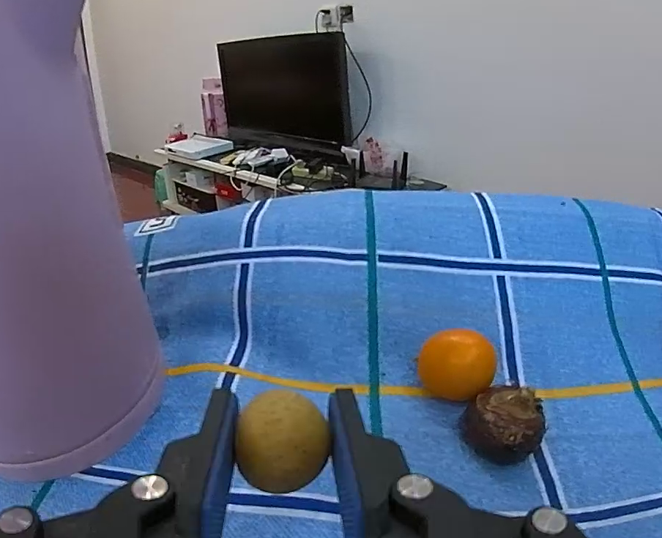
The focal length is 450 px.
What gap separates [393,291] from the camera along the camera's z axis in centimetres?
25.6

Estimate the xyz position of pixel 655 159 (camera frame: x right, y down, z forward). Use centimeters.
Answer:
(93.2, -31.9, 100.4)

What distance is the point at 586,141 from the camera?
1150mm

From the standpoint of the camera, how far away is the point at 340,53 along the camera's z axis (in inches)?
59.22

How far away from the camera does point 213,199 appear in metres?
2.097

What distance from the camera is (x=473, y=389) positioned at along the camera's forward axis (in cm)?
20.3

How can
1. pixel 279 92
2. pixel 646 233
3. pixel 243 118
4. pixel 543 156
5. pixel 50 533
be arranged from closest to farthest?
pixel 50 533 < pixel 646 233 < pixel 543 156 < pixel 279 92 < pixel 243 118

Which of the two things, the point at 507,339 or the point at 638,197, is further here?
the point at 638,197

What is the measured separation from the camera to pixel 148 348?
218 mm

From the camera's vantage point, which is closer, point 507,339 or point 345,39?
point 507,339

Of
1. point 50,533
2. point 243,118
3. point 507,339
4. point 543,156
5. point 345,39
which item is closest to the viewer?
point 50,533

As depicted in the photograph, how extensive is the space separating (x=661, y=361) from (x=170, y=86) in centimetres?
302.3

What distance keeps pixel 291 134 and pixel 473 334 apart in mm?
1744

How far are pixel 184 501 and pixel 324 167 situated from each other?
1.607 m

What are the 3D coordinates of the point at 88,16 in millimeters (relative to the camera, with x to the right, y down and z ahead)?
(-2168, -2411, 3242)

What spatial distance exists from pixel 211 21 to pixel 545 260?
2441mm

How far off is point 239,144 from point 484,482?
210.4 cm

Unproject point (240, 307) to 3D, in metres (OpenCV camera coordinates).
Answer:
(-0.054, 0.023, 0.263)

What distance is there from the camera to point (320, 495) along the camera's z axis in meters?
0.165

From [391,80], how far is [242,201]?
2.742 feet

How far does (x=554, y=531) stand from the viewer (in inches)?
2.48

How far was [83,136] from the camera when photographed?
0.164 meters

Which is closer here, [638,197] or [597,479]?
[597,479]
